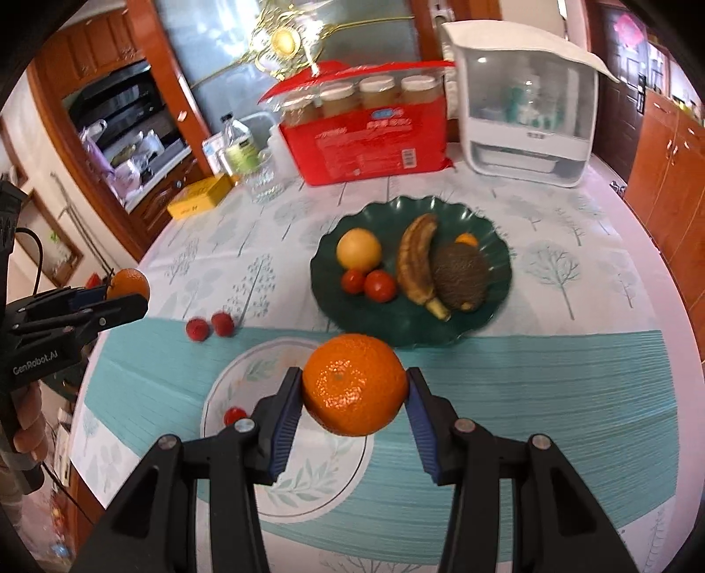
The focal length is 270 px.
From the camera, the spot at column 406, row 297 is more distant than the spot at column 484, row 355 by 5 cm.
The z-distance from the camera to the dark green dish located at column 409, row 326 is 27 cm.
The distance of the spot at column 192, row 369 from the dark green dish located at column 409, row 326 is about 29 cm.
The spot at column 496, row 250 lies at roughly 29 cm from the camera.
